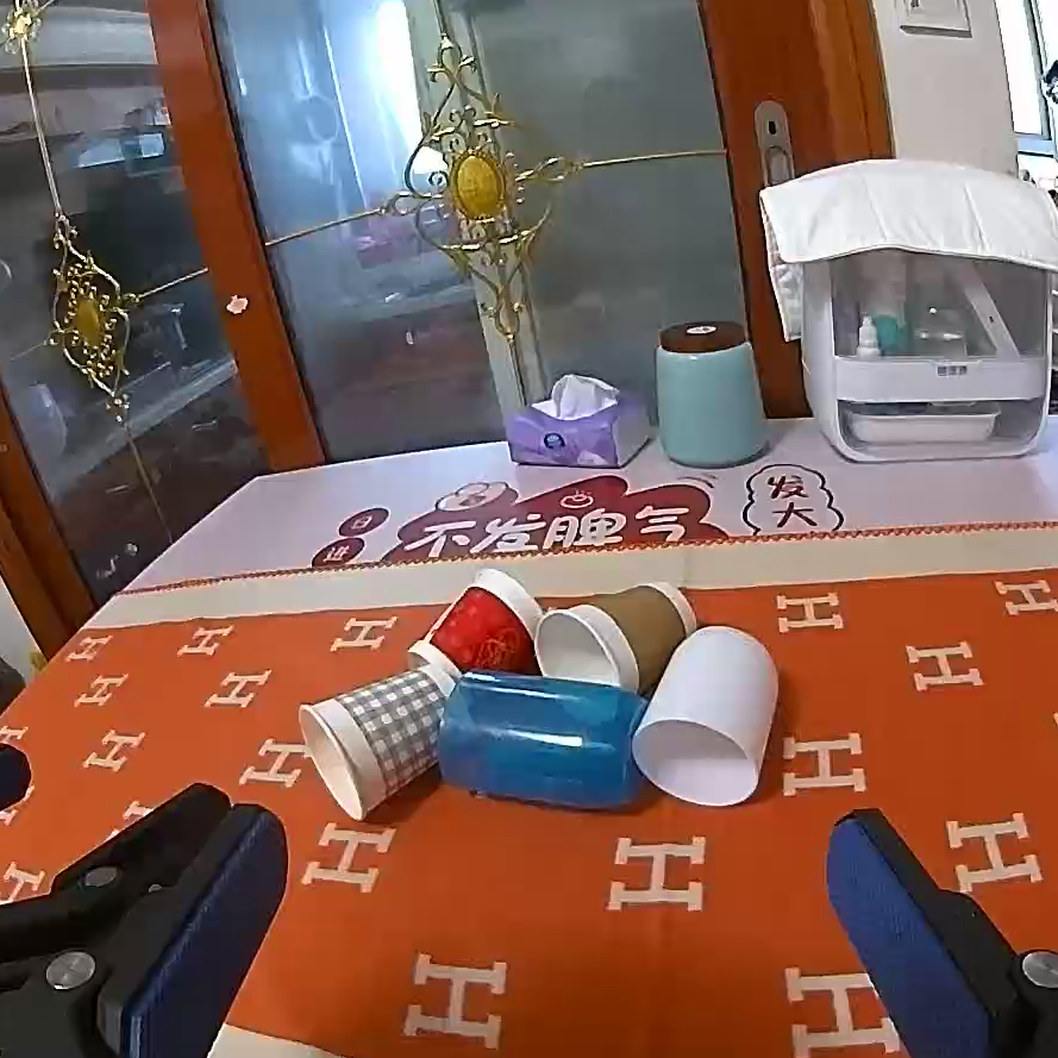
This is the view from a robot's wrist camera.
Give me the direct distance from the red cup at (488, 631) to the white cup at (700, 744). approximately 20.7 centimeters
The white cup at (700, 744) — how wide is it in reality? approximately 8.0 centimeters
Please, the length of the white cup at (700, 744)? approximately 12.5 centimeters
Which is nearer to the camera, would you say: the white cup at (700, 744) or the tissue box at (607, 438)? the white cup
